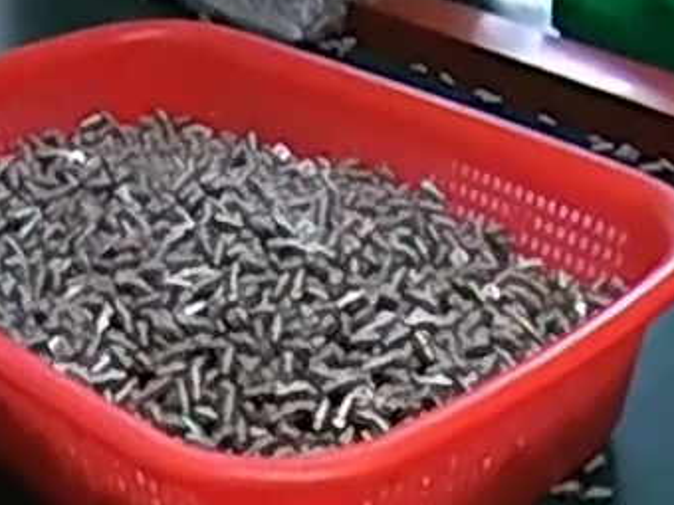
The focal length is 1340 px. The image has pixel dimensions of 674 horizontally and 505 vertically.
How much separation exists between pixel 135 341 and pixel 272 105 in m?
0.18

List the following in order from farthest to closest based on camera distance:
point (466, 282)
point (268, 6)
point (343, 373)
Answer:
point (268, 6) → point (466, 282) → point (343, 373)

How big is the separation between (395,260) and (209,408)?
9.1 centimetres

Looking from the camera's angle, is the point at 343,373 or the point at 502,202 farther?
the point at 502,202

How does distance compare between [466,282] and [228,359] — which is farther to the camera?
[466,282]

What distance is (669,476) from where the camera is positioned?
427 mm

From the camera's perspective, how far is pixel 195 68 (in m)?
0.56

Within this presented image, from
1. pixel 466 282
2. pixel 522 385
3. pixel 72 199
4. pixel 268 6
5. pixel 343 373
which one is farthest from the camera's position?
pixel 268 6

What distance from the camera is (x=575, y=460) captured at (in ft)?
1.34

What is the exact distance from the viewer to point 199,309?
398 mm

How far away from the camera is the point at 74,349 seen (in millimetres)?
399

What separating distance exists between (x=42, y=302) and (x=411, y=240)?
0.409 feet

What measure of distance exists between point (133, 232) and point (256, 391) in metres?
0.09

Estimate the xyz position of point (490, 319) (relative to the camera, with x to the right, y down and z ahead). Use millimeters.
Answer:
(47, 21, 418)

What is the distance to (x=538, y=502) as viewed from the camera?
1.328 feet

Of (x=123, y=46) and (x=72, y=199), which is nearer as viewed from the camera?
(x=72, y=199)

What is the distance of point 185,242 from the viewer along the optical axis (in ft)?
1.40

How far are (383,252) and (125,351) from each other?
3.71 inches

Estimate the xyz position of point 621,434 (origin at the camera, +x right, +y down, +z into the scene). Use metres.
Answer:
(0.090, 0.058, 0.439)

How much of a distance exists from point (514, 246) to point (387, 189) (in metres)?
0.05

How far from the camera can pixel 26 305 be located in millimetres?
420

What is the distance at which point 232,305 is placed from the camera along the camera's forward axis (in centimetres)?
39.8

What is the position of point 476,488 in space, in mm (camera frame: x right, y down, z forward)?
(37, 63, 364)
